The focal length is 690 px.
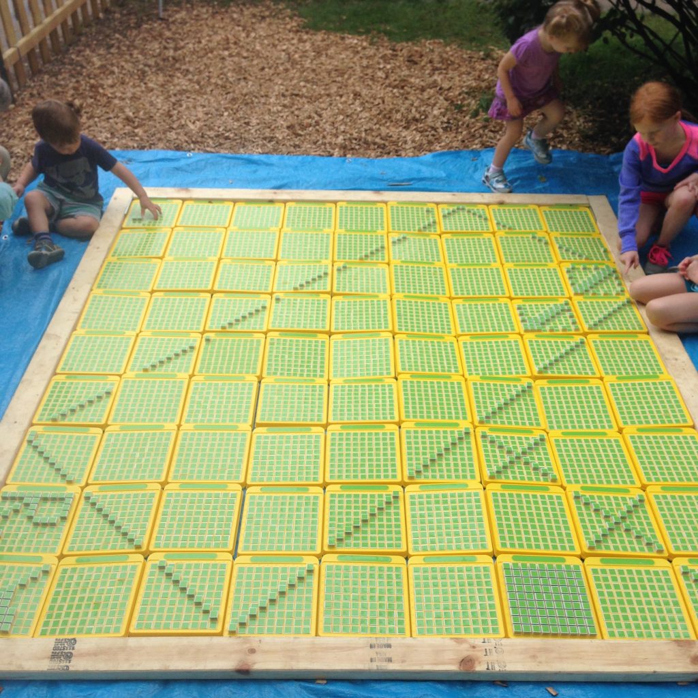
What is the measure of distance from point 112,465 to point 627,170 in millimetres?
2886

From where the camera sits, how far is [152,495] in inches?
103

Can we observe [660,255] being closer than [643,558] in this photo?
No

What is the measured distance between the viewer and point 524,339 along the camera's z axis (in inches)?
128

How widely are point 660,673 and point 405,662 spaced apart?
31.2 inches

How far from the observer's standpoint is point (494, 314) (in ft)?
11.1

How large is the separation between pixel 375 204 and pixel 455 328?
3.74 feet

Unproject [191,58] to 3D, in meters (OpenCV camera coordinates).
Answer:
(-1.32, -2.44, 5.85)

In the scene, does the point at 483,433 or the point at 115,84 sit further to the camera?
the point at 115,84

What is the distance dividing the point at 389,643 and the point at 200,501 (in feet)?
2.85

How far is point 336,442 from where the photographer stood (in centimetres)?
281

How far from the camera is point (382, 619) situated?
2285mm

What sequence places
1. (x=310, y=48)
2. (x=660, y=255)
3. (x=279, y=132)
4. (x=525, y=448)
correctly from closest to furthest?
(x=525, y=448), (x=660, y=255), (x=279, y=132), (x=310, y=48)

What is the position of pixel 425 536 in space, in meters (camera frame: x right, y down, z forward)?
(0.28, 0.68, 2.50)

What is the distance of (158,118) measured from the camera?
5082mm

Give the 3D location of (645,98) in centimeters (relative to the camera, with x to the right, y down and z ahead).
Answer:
(139, -117, 325)

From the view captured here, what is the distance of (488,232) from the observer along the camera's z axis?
3891mm

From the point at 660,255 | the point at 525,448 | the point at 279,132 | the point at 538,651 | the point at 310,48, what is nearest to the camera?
the point at 538,651

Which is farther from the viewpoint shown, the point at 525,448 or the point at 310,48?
the point at 310,48

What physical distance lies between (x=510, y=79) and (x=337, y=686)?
3370mm

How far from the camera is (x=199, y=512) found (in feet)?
8.41

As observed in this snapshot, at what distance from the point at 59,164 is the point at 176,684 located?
274 centimetres

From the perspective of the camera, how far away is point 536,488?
266cm
